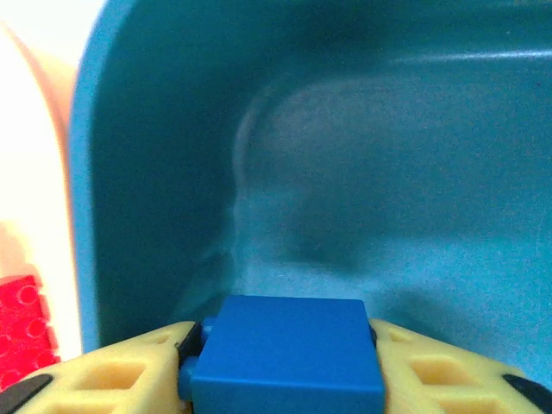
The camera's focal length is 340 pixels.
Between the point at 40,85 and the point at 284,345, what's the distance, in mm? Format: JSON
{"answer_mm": 83}
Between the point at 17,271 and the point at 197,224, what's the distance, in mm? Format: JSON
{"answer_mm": 116}
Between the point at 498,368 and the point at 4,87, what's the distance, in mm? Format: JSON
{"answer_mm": 198}
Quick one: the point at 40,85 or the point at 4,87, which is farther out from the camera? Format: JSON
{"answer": "point at 4,87"}
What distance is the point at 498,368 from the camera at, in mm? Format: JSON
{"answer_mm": 65}
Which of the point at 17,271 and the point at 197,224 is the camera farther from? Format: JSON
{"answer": "point at 17,271"}
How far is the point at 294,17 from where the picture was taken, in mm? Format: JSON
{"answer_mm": 90}
